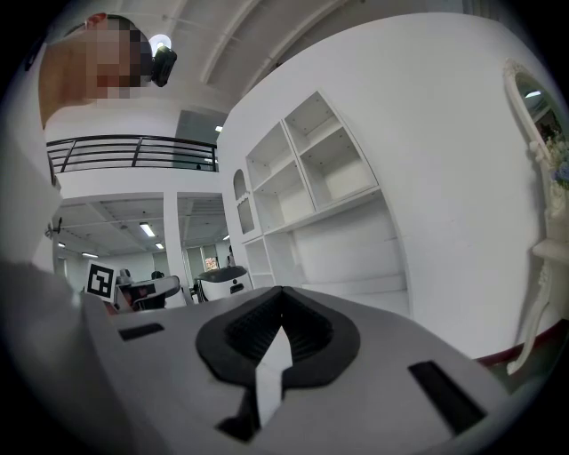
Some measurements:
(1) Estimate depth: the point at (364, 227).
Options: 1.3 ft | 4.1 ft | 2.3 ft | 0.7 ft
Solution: 2.3 ft
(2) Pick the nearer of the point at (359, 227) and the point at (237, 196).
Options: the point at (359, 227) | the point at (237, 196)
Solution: the point at (359, 227)
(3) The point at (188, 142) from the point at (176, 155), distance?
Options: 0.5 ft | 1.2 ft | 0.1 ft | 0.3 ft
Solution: 1.2 ft
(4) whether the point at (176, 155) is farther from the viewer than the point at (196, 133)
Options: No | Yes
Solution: No
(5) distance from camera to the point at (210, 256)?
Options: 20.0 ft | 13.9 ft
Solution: 20.0 ft
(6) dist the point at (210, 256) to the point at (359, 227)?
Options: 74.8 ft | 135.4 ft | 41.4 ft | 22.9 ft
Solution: 22.9 ft
